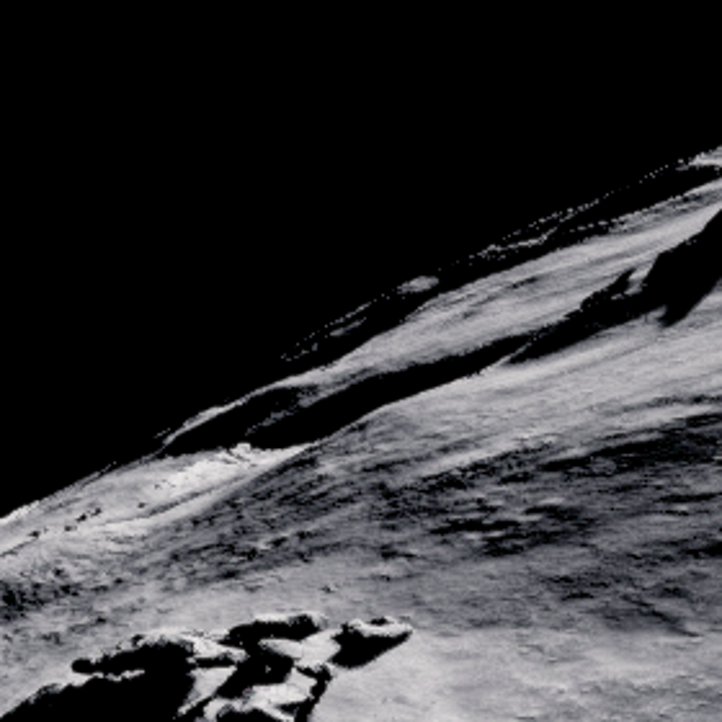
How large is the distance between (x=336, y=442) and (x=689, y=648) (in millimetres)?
25983

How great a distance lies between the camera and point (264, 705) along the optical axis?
9.34 metres

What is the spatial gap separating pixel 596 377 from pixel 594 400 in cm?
394

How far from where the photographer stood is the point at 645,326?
37649 mm

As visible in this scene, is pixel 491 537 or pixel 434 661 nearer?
pixel 434 661

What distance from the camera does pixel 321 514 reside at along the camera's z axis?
24.3 meters

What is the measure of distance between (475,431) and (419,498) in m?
6.02

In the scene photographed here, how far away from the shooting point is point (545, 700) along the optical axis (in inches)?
402

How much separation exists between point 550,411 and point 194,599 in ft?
38.5

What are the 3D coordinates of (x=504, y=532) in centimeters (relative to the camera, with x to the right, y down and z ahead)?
(270, 347, 1678)

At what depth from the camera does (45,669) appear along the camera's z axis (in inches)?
796

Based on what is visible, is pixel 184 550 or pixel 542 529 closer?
pixel 542 529

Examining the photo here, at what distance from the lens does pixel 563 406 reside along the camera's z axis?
25.8 metres

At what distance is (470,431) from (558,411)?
2917mm

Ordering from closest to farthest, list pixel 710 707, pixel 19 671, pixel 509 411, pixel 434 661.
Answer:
pixel 710 707 < pixel 434 661 < pixel 19 671 < pixel 509 411

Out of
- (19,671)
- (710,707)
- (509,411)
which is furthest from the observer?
(509,411)

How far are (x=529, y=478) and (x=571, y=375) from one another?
1239 cm

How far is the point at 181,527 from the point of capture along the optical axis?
36.8 m

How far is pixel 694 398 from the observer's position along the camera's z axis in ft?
68.5

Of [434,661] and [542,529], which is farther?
[542,529]

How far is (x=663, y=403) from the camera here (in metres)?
21.5

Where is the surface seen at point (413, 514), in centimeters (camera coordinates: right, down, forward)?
(120, 380, 2027)

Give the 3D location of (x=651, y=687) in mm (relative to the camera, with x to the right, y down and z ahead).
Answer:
(3289, 3844, 9963)
